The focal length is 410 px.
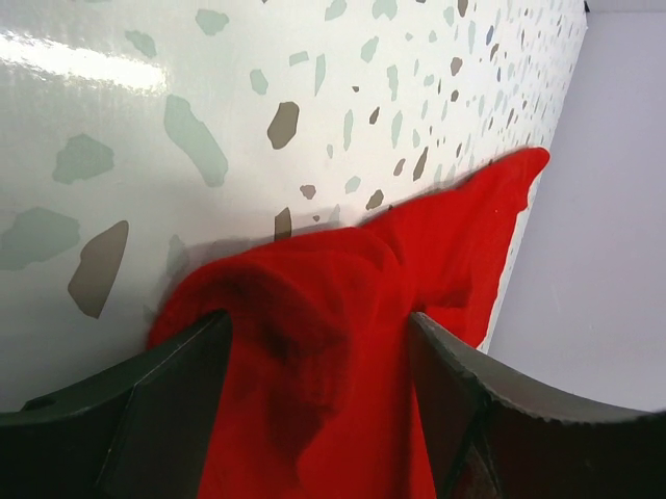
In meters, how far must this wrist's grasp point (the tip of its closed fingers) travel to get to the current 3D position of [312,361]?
0.037

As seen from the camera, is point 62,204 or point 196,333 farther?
point 196,333

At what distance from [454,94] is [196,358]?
24.8 centimetres

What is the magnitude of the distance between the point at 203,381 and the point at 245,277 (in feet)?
0.127

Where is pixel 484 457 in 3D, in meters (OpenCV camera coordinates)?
(0.027, 0.038, 0.074)

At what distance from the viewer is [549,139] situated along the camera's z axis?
28.32 inches

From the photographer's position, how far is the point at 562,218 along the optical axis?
0.805 m

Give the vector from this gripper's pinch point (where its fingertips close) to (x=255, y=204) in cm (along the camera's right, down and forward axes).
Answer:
(-2.3, -4.2, 0.2)

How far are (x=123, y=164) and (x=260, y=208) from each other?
5.5cm

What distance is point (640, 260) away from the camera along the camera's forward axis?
2.449 feet

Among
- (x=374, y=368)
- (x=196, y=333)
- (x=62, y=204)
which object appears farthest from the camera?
(x=374, y=368)

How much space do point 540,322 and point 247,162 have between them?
0.873 metres

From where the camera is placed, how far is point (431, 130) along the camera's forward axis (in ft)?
0.870

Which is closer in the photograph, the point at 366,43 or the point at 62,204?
the point at 62,204

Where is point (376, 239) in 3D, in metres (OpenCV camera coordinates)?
(0.018, -0.007, 0.200)

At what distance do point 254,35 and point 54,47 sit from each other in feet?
0.193

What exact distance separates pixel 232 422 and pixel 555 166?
81.7 cm

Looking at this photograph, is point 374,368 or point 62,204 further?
point 374,368

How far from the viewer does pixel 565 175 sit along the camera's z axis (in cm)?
78.9

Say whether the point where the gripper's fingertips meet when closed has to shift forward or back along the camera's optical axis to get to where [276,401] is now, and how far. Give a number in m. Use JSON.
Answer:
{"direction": "forward", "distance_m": 0.040}

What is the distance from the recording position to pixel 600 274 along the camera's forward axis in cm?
78.5

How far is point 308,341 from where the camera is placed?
0.169 m

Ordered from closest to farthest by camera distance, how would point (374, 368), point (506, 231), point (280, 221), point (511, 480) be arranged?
point (511, 480) < point (280, 221) < point (374, 368) < point (506, 231)

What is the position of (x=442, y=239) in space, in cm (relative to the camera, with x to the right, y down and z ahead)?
(8.1, -1.0, 31.8)

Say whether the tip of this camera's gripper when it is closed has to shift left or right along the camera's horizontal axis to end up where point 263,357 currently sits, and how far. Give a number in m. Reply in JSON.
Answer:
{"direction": "left", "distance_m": 0.024}

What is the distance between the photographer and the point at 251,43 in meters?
0.126

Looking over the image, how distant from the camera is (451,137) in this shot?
30.2cm
